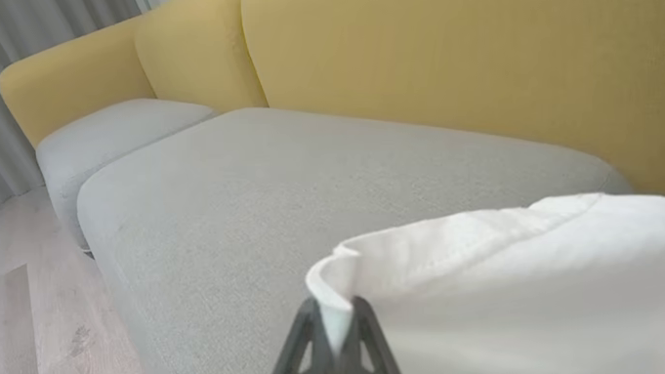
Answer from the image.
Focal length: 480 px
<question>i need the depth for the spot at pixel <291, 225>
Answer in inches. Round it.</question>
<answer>Roughly 22 inches</answer>
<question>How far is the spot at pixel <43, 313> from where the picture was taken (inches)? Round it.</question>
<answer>Roughly 54 inches</answer>
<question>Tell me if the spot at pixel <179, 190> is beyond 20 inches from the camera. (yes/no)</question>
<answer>Yes</answer>
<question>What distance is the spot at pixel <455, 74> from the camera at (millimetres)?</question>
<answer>Roughly 782 millimetres</answer>
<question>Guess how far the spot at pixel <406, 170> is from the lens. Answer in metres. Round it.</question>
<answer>Roughly 0.62 metres</answer>
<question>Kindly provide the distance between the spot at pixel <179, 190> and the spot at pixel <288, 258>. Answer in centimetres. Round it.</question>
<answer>Roughly 38 centimetres</answer>
